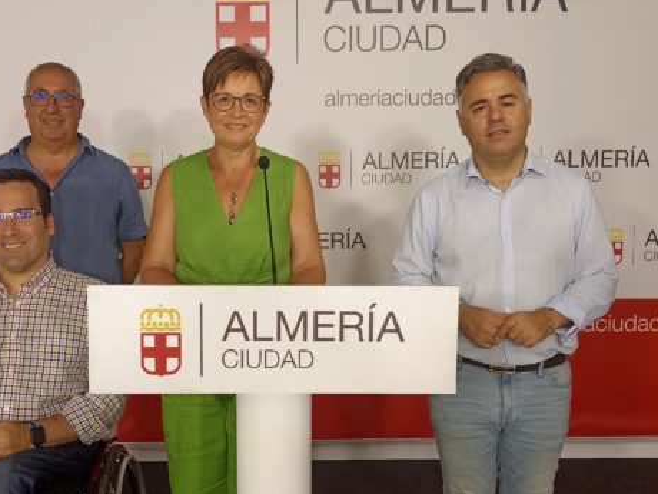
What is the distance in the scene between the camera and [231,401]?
2054 millimetres

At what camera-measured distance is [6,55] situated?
362cm

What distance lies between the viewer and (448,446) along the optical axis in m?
2.02

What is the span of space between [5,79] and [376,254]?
180cm

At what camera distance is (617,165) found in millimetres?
3848

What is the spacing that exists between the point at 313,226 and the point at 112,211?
1.07 m

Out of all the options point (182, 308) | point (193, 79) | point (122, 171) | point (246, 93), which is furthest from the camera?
point (193, 79)

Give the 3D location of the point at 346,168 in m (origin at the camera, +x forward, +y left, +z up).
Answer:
(3.78, -0.08, 0.35)

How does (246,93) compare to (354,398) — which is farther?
(354,398)

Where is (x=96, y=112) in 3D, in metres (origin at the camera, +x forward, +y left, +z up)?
(3.68, 1.02, 0.59)

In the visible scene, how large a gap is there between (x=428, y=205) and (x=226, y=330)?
2.44 ft

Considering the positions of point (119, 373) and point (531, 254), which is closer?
point (119, 373)

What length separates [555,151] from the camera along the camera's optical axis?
384cm

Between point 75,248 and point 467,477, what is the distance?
1.60 m

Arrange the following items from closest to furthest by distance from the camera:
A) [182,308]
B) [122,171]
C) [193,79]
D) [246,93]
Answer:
[182,308] < [246,93] < [122,171] < [193,79]

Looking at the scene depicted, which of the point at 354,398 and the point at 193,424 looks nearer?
the point at 193,424

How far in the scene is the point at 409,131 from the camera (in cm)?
378

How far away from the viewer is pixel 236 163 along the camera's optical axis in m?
2.14

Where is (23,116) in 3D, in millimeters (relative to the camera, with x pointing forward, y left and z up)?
(3670, 1338, 571)

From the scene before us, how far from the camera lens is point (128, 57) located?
12.0 feet

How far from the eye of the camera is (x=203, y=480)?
2.08m

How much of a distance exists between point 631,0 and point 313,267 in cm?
241

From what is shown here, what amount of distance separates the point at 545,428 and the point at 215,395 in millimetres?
780
